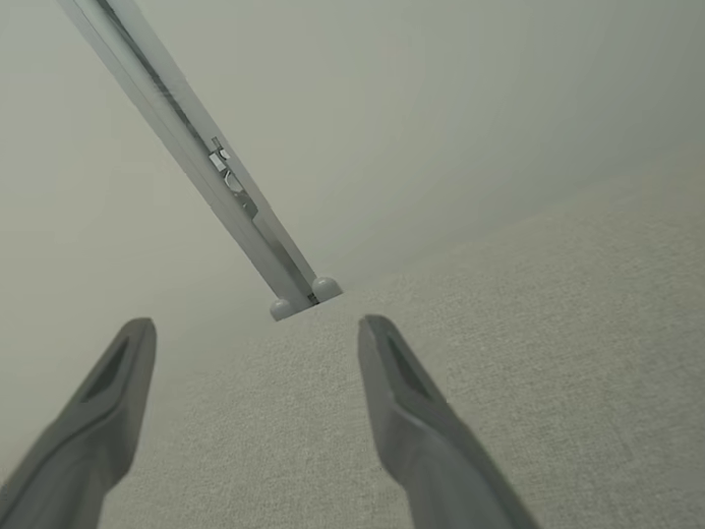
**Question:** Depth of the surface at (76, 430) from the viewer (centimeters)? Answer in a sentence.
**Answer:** Relative to the camera, the surface at (76, 430) sits at a depth of 7.1 centimeters.

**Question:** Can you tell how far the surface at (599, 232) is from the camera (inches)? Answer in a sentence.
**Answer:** The surface at (599, 232) lies at roughly 13.7 inches from the camera.

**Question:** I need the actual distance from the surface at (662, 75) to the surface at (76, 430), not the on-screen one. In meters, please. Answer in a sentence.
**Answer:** The real-world distance between the surface at (662, 75) and the surface at (76, 430) is approximately 0.683 meters.

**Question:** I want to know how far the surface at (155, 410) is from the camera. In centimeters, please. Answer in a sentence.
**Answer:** The distance from the camera to the surface at (155, 410) is 42.7 centimeters.

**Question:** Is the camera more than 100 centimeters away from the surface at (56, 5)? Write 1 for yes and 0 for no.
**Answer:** 0

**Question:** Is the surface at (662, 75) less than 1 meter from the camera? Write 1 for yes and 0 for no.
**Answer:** 1

